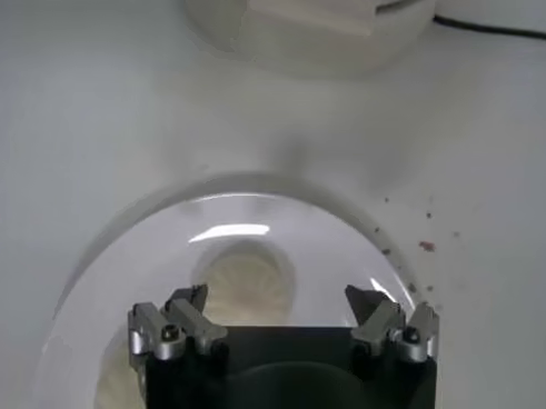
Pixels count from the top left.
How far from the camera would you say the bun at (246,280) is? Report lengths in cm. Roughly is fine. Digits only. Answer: 31
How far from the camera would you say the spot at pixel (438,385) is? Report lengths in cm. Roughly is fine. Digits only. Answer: 33
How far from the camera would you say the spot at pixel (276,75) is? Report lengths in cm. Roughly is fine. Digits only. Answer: 36
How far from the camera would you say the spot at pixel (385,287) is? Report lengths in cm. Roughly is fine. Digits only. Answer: 32
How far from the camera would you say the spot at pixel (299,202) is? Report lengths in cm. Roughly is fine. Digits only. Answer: 31
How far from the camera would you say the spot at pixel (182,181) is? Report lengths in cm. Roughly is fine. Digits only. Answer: 33
